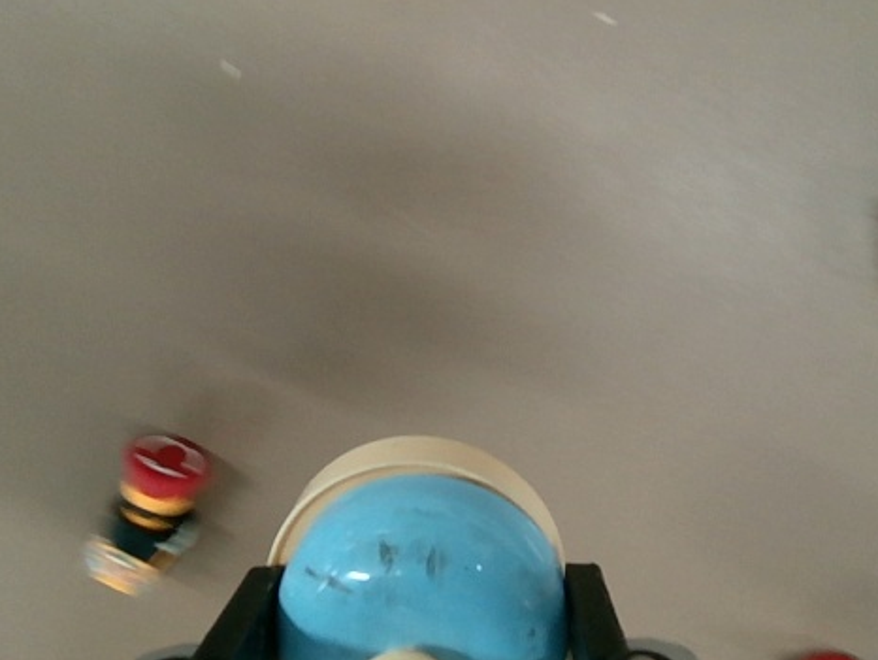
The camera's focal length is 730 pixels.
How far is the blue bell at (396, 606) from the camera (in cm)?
13.4
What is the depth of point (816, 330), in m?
0.324
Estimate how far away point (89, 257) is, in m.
0.352
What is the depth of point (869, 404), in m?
0.330
